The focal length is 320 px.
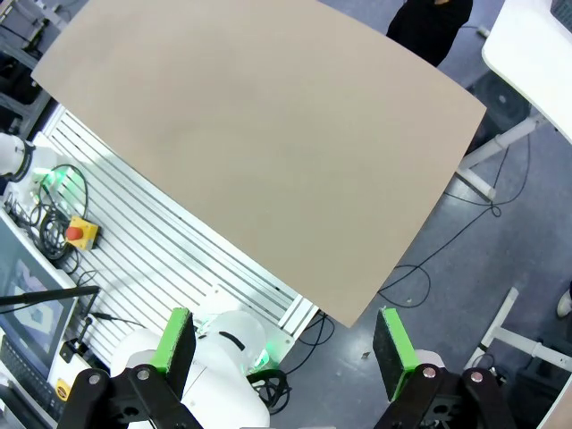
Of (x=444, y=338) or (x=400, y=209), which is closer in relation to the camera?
(x=400, y=209)

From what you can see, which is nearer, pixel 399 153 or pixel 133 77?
pixel 399 153

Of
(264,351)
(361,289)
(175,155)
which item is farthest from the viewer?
(264,351)

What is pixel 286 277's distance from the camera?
62.8cm

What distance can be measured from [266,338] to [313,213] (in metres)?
0.33

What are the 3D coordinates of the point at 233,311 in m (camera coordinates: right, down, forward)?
(-0.128, 0.214, 0.743)

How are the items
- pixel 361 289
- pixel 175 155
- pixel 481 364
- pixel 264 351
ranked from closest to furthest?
1. pixel 361 289
2. pixel 175 155
3. pixel 264 351
4. pixel 481 364

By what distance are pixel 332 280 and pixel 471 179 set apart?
48.50 inches

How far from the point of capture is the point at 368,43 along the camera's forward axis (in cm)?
66.2

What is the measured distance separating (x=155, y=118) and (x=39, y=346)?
0.78 meters

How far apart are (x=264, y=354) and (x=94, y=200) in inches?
24.97

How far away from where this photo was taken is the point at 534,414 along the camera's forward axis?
1301 mm

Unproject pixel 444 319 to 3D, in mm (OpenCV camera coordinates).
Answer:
(789, 494, 1448)

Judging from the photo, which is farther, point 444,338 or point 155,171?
point 444,338

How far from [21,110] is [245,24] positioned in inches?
74.99

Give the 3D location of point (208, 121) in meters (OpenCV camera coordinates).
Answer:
(-0.171, -0.217, 0.667)

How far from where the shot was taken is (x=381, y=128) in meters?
0.64

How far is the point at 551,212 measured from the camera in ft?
4.69

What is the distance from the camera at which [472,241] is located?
1467 mm

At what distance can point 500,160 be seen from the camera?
1482 millimetres

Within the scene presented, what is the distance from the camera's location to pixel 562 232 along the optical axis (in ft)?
4.64

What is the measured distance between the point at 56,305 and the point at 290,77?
86.9 centimetres

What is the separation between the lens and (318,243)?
631 millimetres
